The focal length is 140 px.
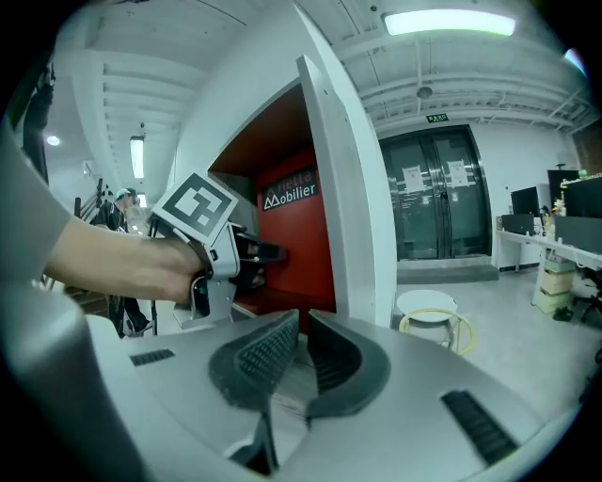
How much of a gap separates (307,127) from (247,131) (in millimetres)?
85

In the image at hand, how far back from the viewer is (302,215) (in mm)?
230

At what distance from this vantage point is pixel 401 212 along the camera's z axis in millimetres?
2523

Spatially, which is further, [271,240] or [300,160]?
[271,240]

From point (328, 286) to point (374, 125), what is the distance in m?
3.12

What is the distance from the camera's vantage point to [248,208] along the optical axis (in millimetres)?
329

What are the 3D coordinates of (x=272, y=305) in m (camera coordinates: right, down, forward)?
(-0.049, 0.103, 0.211)

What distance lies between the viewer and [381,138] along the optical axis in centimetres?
234.5

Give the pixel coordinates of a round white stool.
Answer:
(427, 305)

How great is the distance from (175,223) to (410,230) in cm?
327.2

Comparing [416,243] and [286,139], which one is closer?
[286,139]

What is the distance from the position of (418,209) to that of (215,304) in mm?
3285

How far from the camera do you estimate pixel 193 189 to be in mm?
116

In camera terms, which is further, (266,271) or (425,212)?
(425,212)

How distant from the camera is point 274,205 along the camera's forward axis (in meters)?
0.27

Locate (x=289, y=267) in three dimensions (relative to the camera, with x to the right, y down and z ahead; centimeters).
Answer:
(-2.6, 5.0, 25.9)

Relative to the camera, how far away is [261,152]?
0.22m

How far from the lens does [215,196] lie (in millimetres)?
135
